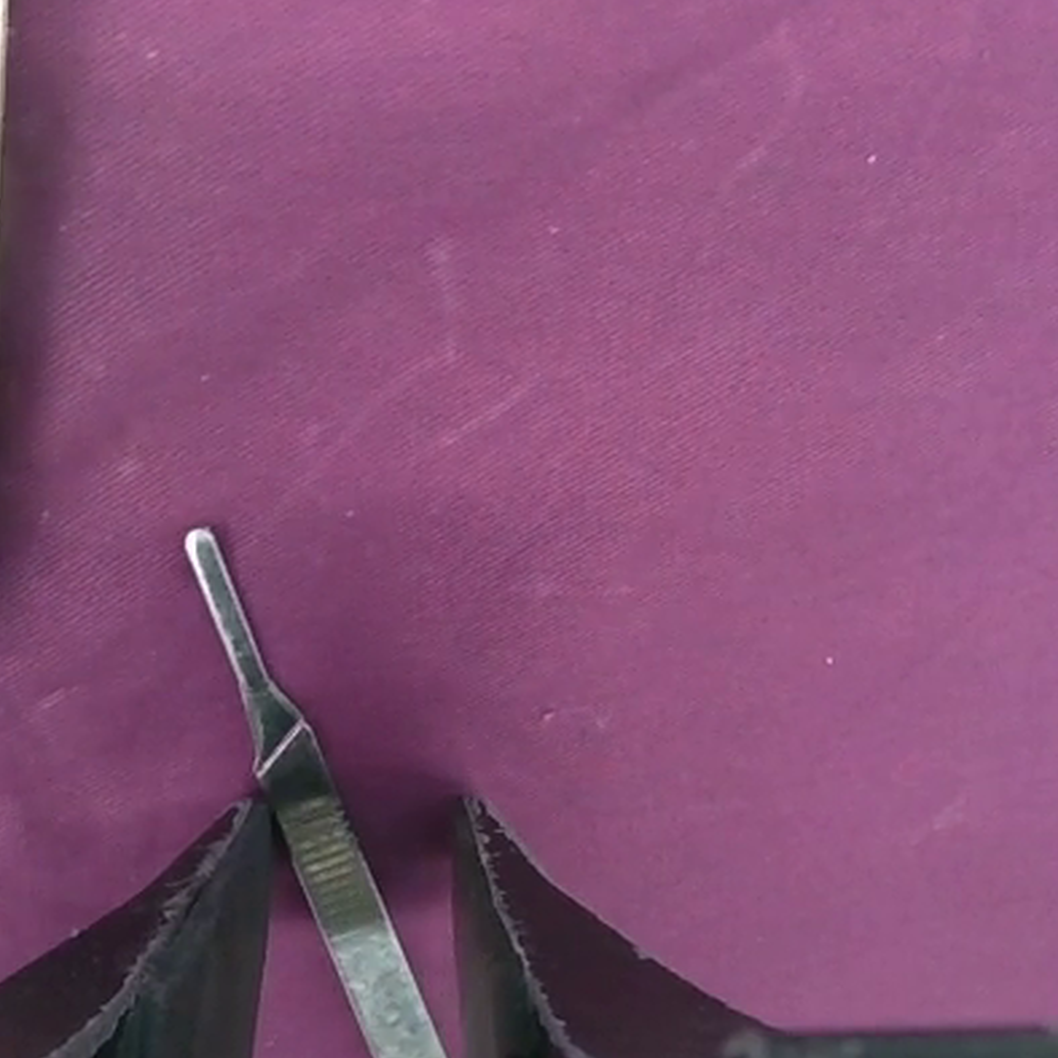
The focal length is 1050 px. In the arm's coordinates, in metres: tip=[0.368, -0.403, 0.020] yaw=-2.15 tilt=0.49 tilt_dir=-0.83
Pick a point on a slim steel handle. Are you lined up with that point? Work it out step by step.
Slim steel handle: at (328, 871)
Going straight down, the gripper lands at: (361, 804)
Gap right in the image ≈ -0.005 m
Gap up in the image ≈ -0.010 m
Image right, in the arm's axes = (cos(yaw), sin(yaw)) = (cos(-2.15), sin(-2.15)) = (-0.547, -0.837)
Image up, in the arm's axes = (-sin(yaw), cos(yaw)) = (0.837, -0.547)
Move = gap right · image right + gap up · image up = -0.005 · (-0.547, -0.837) + (-0.010) · (0.837, -0.547) = (-0.006, 0.010) m
Goal = tip + move = (0.368, -0.403) + (-0.006, 0.010) = (0.362, -0.393) m
Distance to move = √((-0.006)² + 0.010²) = 0.012 m
Lined up (within 0.02 m)? 0.012 < 0.02, so yes
